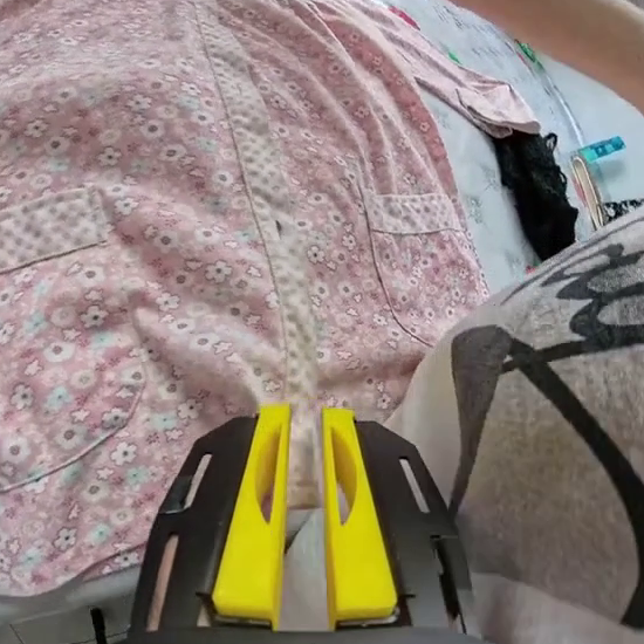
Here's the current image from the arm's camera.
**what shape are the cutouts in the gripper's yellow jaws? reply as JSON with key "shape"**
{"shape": "half-oval"}

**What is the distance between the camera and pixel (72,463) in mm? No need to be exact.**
116 mm

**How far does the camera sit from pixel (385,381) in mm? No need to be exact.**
223 mm

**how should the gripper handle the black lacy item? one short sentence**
Pinch it gently and lift slowly so the lace doesn't snag or tear.

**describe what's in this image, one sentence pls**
A gripper with yellow jaws is over a pink floral garment spread on a light surface, with grey fabric with a black pattern at the right and a black lacy item behind.

